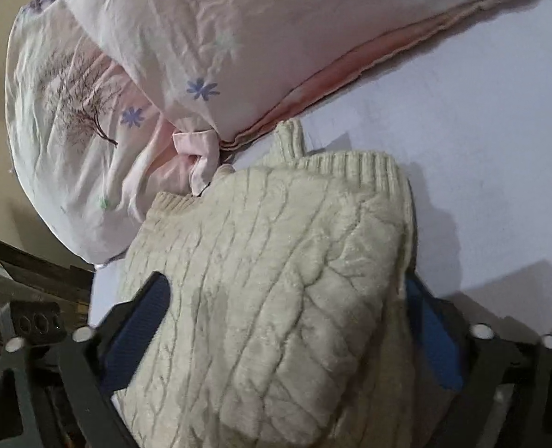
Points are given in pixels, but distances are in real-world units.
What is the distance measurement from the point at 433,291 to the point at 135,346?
11.1 cm

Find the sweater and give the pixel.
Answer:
(284,289)

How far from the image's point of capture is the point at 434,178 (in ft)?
0.356

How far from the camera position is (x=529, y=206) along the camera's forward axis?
0.246ft

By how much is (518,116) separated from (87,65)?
0.356 metres

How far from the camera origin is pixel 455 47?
0.367 ft

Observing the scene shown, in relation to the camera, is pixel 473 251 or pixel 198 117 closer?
pixel 473 251

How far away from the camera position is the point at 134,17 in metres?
0.148

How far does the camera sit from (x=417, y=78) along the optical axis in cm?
12.6

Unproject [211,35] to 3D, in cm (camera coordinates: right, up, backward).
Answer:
(-4.4, 12.4, -15.4)

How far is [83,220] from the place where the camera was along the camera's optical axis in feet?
1.125

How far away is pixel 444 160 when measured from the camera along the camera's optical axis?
10.7 centimetres

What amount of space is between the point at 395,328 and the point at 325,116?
13.3cm

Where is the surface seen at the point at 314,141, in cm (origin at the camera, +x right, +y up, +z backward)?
(2.4, 5.1, -17.0)

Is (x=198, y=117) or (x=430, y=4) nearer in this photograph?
(x=430, y=4)

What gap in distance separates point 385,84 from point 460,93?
4.8cm

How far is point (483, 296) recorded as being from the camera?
0.082 meters

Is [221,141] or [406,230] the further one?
[221,141]
